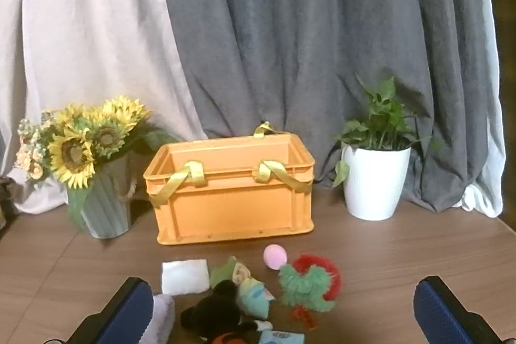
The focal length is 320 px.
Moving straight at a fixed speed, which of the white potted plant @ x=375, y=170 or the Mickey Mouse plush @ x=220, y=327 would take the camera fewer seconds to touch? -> the Mickey Mouse plush
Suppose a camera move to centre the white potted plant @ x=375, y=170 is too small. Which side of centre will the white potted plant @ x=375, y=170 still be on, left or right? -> right
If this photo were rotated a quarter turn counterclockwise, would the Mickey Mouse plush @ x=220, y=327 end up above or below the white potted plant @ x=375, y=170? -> below
